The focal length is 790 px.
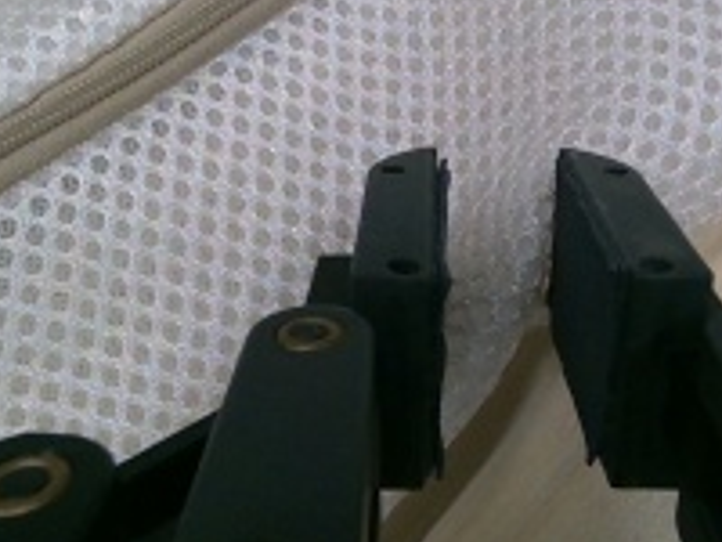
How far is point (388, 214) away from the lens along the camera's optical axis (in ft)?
0.30

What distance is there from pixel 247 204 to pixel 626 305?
0.06m

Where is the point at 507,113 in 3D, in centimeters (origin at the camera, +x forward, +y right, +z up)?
(11.4, 2.2, 2.3)

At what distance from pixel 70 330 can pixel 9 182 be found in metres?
0.03

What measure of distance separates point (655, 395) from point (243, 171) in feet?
0.21

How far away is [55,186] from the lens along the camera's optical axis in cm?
12.1

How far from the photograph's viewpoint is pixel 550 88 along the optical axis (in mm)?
112

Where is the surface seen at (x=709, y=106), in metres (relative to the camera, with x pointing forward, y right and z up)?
(0.105, 0.049, 0.023)

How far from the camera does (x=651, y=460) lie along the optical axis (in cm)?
8.0

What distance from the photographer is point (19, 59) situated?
12.1 cm

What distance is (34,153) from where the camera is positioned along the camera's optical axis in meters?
0.12

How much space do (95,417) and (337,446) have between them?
0.05m

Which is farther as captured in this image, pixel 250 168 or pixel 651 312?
pixel 250 168

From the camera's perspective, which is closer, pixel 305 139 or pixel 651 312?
pixel 651 312

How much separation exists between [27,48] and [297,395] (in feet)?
0.27

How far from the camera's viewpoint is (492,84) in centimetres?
11.6

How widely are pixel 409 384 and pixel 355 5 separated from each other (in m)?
0.07

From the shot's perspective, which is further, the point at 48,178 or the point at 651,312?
the point at 48,178

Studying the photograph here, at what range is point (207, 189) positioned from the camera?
0.11 m

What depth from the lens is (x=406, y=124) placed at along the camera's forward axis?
4.61 inches

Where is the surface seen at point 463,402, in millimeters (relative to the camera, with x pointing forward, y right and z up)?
(99, 13, -16)
